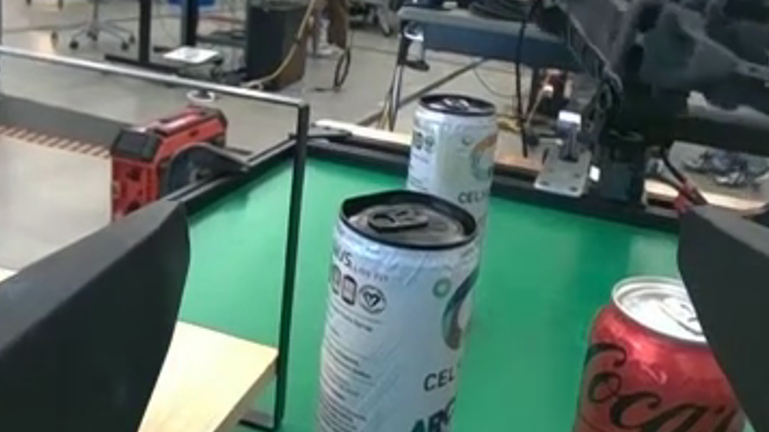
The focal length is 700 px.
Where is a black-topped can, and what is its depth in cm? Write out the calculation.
Pixel: (402, 275)
Opposite edges: (324, 337), (461, 354)
Apparent size = sqrt((461 - 324)**2 + (354 - 337)**2) = 138 px
Actual size ~ 5.3 cm
Distance from the camera = focal length * actual size / apparent size = 700 * 5.3 / 138 = 26.9 cm
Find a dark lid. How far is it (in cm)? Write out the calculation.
Pixel: (413, 221)
Opposite edges: (341, 213), (477, 226)
Apparent size = sqrt((477 - 341)**2 + (226 - 213)**2) = 137 px
Actual size ~ 5.2 cm
Distance from the camera = focal length * actual size / apparent size = 700 * 5.2 / 137 = 26.6 cm
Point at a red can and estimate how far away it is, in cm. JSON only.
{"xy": [657, 426], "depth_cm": 26.4}
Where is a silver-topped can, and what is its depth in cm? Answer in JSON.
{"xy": [456, 150], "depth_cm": 42.1}
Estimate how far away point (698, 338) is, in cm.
26.2
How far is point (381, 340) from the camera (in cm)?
25.3
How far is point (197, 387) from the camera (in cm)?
32.6
